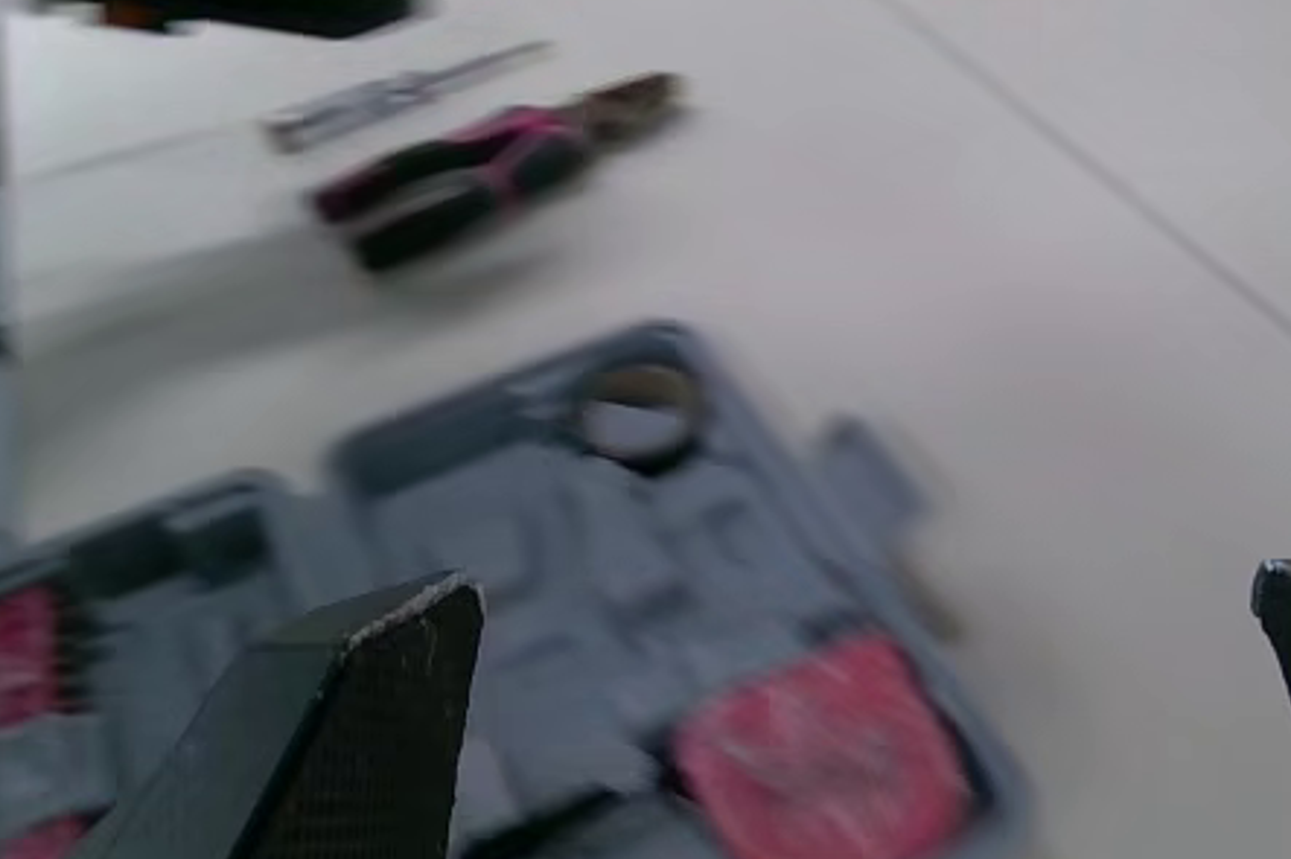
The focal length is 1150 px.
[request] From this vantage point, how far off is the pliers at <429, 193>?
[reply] 43 centimetres
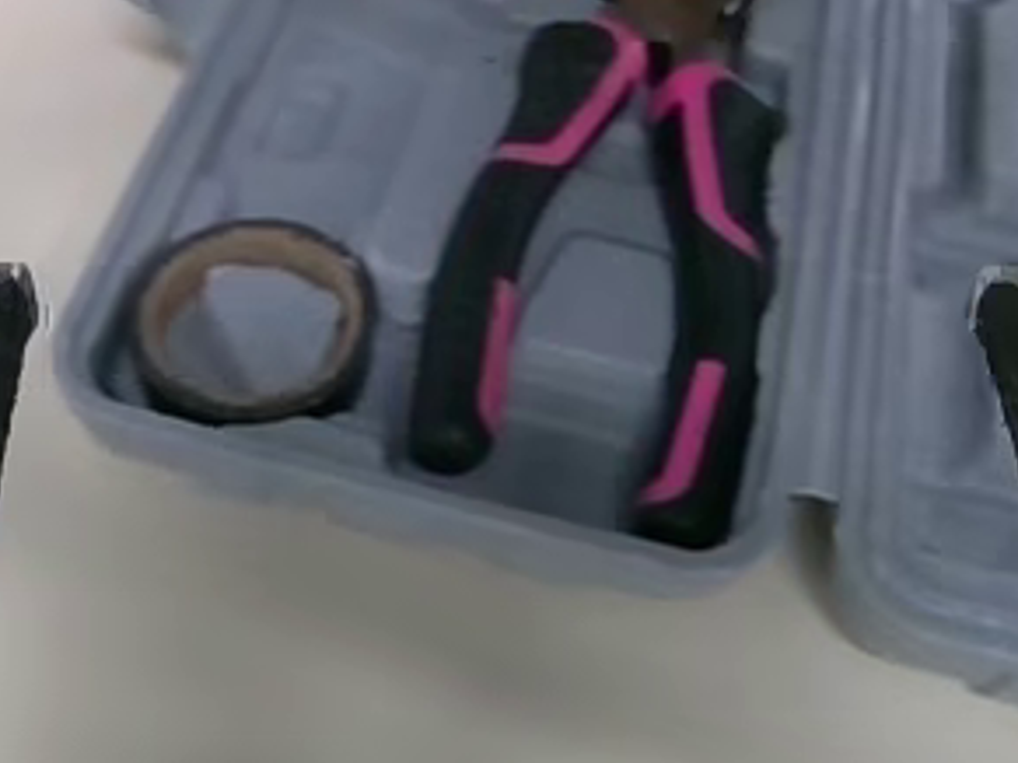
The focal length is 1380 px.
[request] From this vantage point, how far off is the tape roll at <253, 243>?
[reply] 25 centimetres
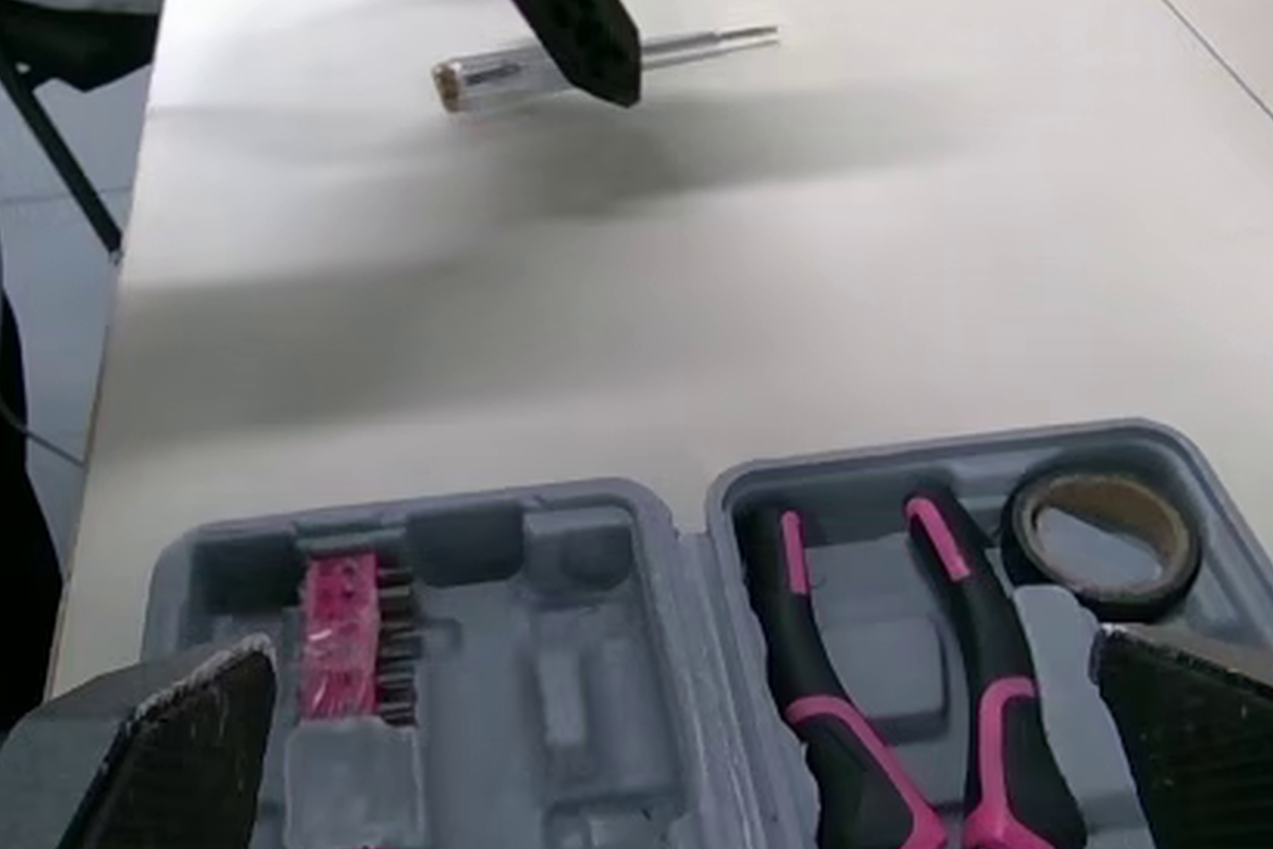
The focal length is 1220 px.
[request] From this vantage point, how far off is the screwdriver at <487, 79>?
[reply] 43 centimetres
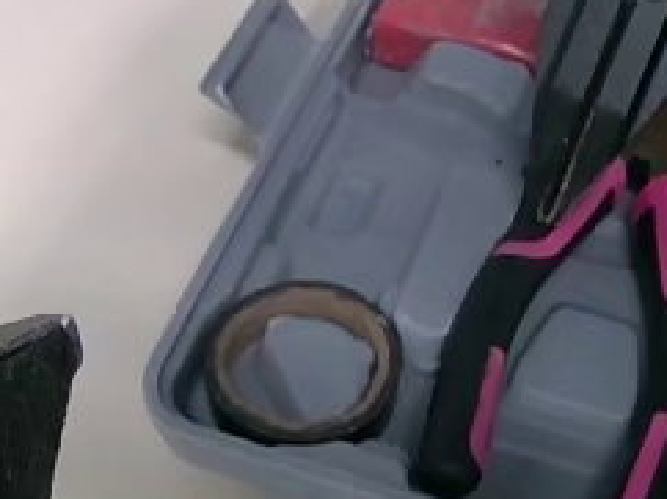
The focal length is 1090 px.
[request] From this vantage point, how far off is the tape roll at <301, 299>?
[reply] 24 centimetres
